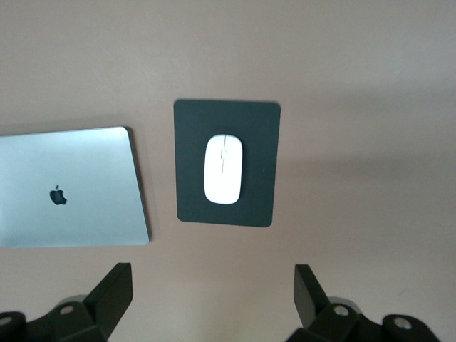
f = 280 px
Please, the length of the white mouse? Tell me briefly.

My estimate is 11.3 centimetres.

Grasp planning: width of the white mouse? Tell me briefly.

Roughly 5.7 centimetres.

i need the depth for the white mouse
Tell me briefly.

It's 42.0 centimetres away.

